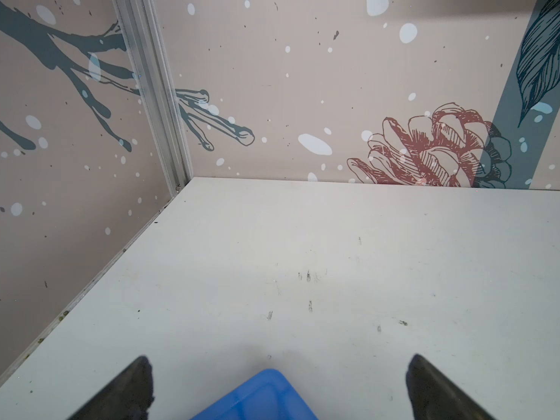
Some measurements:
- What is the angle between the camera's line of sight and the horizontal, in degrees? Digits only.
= 32
